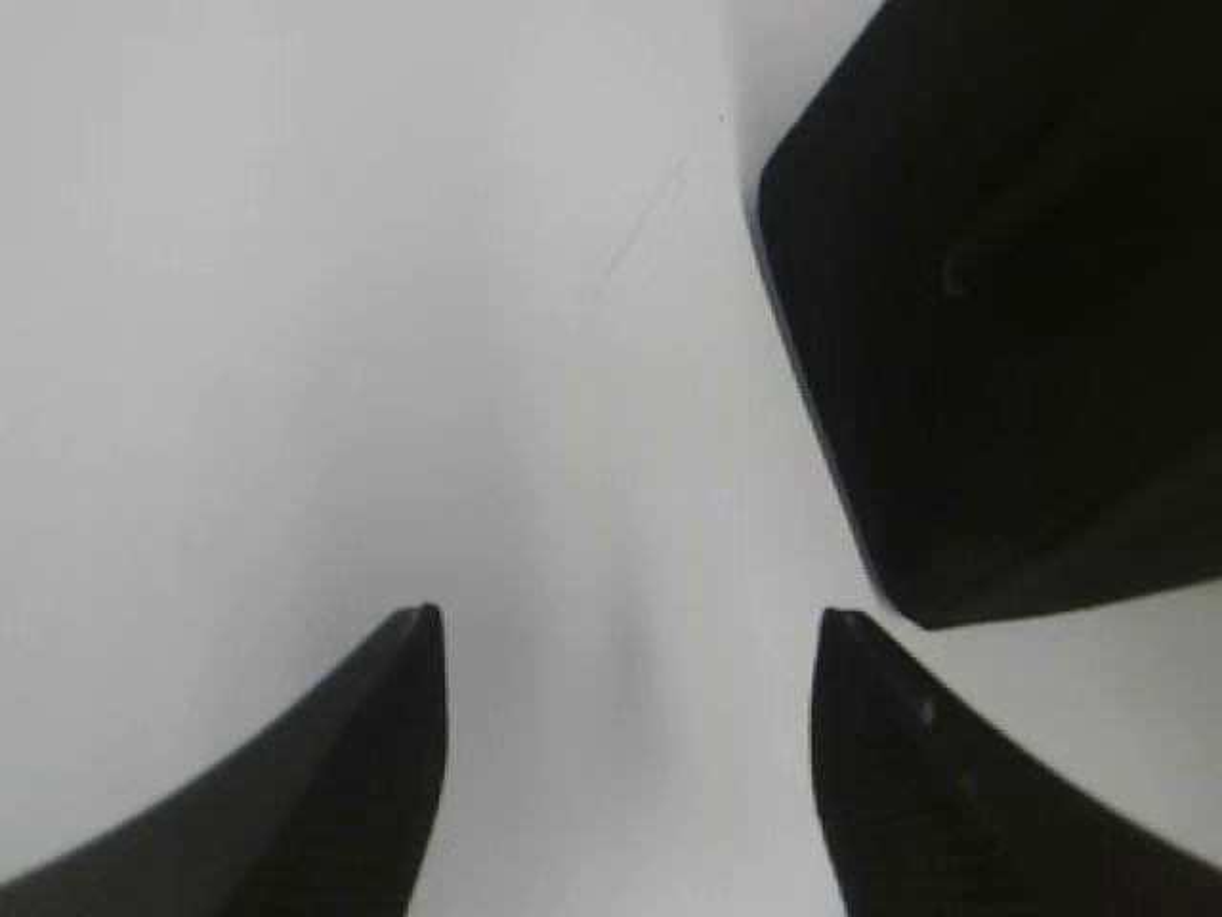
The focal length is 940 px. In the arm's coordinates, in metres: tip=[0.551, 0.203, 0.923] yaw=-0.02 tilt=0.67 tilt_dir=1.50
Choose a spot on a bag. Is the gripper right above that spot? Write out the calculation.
Bag: at (1014, 325)
Where the gripper would land: (598, 713)
Error right in the picture ≈ 0.081 m
Error up in the picture ≈ 0.078 m
Picture right, in the arm's axes = (cos(yaw), sin(yaw)) = (cos(-0.02), sin(-0.02)) = (1.000, -0.020)
Picture up, in the arm's axes = (-sin(yaw), cos(yaw)) = (0.020, 1.000)
Move = error right · picture right + error up · picture up = 0.081 · (1.000, -0.020) + 0.078 · (0.020, 1.000) = (0.083, 0.076) m
Target = tip + move = (0.551, 0.203) + (0.083, 0.076) = (0.634, 0.279) m
Length of the move = √(0.083² + 0.076²) = 0.113 m
Lined up (within 0.02 m)? 0.113 ≥ 0.02, so no
